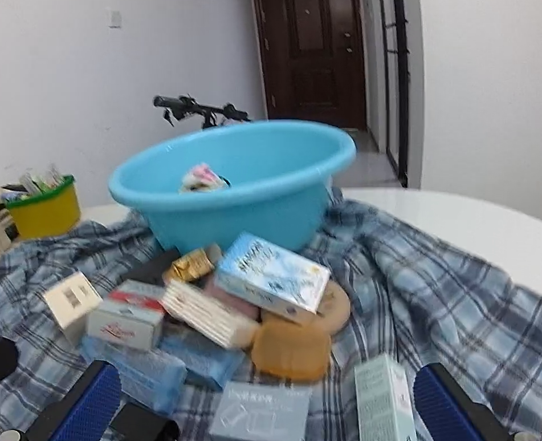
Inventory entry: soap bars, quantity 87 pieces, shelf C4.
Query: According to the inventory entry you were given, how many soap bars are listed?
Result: 87 pieces
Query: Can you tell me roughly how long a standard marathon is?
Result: A standard marathon is about 42.2 kilometres long.
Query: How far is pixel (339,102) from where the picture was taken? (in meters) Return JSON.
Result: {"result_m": 4.00}
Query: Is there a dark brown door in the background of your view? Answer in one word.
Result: Yes
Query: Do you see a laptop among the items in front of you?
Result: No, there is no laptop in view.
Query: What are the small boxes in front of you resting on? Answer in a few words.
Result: A plaid cloth
